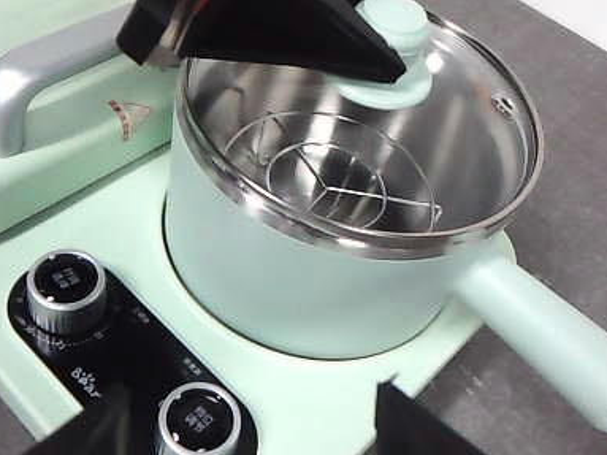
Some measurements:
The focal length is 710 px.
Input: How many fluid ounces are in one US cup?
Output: 8 fluid ounces
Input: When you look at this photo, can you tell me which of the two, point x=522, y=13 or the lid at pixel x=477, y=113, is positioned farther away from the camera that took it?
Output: Point x=522, y=13
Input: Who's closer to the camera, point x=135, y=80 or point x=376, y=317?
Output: Point x=376, y=317
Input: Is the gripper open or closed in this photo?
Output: The gripper looks open, with its dark jaws spread apart at the top and bottom of the view.
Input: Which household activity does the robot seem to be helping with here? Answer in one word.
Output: Cooking
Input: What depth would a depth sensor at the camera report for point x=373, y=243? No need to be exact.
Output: Around 0.26 m
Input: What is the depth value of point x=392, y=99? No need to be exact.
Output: Around 0.28 m
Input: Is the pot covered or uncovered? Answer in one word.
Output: Covered
